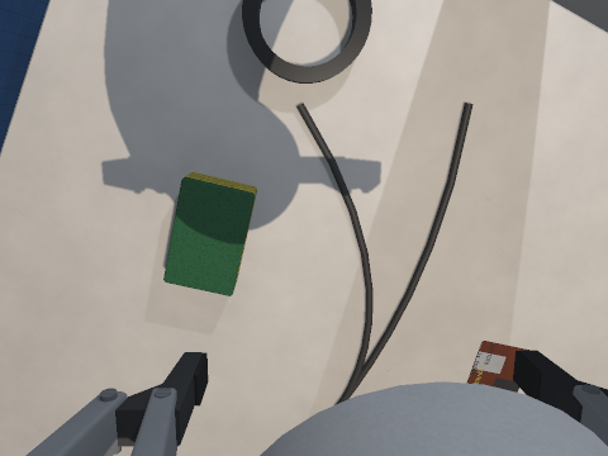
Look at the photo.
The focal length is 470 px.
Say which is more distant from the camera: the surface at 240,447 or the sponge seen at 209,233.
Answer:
the surface at 240,447
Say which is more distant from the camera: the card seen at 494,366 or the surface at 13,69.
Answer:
the surface at 13,69
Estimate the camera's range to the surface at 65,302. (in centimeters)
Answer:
~43.8 centimeters
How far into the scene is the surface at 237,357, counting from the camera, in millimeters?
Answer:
~457 millimeters
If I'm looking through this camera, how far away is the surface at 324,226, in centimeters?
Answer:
~42.6 centimeters
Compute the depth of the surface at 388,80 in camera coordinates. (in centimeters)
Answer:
~39.6 centimeters
